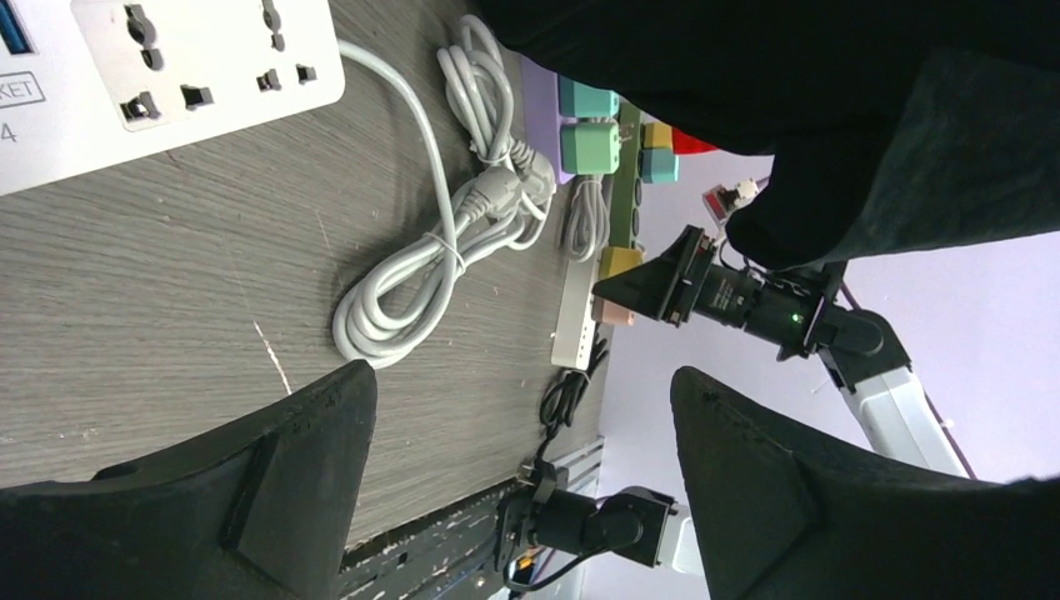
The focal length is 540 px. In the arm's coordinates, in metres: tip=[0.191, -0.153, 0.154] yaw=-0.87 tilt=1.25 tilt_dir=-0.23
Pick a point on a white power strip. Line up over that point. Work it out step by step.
White power strip: at (138, 75)
Spot straight below the gripper: (168, 312)
Offset right in the picture ~ -0.017 m
Offset up in the picture ~ 0.079 m
Picture right, in the arm's axes = (cos(yaw), sin(yaw)) = (cos(-0.87), sin(-0.87)) = (0.645, -0.764)
Picture up, in the arm's axes = (-sin(yaw), cos(yaw)) = (0.764, 0.645)
Move = offset right * picture right + offset up * picture up = -0.017 * (0.645, -0.764) + 0.079 * (0.764, 0.645) = (0.049, 0.064) m
New position = tip + move = (0.191, -0.153) + (0.049, 0.064) = (0.240, -0.089) m
Distance to move = sqrt(0.049**2 + 0.064**2) = 0.081 m
Lined up already (within 0.02 m)? 0.081 >= 0.02, so no
